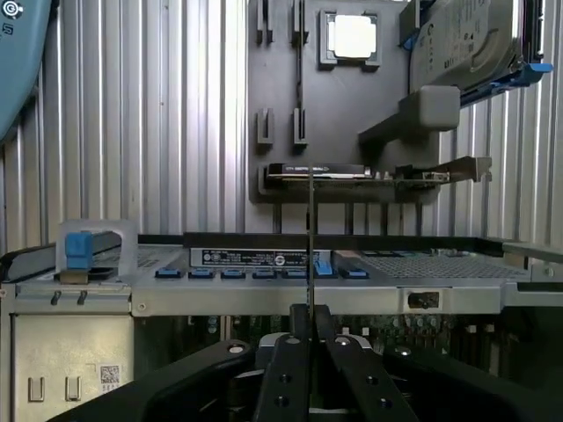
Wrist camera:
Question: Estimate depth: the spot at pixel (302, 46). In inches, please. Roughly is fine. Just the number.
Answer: 14

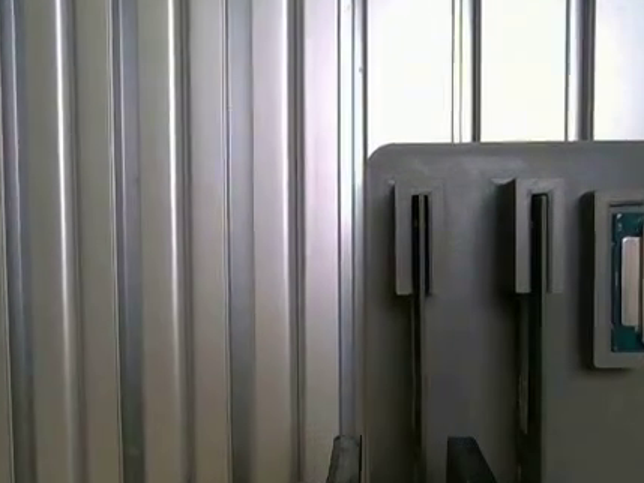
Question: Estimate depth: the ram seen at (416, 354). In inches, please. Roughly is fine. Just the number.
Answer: 8

